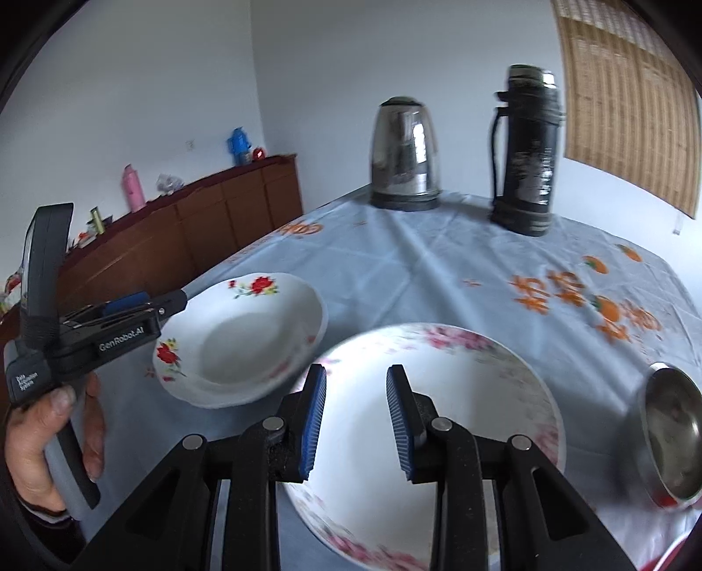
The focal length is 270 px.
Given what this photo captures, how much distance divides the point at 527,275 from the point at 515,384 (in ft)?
0.714

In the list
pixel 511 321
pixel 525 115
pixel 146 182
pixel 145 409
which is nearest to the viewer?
pixel 145 409

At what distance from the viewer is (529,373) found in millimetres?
152

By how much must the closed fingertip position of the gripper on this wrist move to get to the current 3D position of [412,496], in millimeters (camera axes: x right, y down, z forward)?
(34, 81, 1)

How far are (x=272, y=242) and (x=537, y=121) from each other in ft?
1.690

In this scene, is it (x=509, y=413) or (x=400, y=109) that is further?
(x=400, y=109)

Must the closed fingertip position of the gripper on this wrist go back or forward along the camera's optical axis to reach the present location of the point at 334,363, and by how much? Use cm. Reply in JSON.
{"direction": "forward", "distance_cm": 5.9}

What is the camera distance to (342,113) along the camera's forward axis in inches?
67.16

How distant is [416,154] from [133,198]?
6.330ft

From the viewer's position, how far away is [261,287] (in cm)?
29.2

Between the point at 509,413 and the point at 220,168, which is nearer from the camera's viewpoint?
the point at 509,413

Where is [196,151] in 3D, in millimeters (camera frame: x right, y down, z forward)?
(-1343, -1288, 1754)

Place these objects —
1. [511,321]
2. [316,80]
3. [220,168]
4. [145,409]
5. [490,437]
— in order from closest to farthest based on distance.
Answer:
[490,437] < [145,409] < [511,321] < [316,80] < [220,168]

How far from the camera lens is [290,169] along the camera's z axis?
7.169 ft

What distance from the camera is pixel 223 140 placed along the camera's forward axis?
1.920m

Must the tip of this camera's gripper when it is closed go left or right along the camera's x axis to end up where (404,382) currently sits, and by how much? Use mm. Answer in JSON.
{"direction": "right", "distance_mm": 19}

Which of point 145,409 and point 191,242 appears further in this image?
point 191,242

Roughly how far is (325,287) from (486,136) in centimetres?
164.0

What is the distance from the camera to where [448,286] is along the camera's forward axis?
0.999 ft

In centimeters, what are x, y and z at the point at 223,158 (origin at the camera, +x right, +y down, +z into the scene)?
(-118.3, -131.2, 199.8)

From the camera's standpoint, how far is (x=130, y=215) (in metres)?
1.290

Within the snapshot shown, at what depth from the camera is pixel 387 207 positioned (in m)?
0.538

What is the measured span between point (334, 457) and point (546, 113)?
0.547 meters

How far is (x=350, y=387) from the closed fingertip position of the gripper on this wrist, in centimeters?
6.7

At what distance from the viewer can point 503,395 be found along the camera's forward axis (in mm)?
167

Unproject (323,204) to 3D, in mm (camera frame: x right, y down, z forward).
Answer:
(-275, -894, 2332)

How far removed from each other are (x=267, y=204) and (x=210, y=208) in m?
0.559
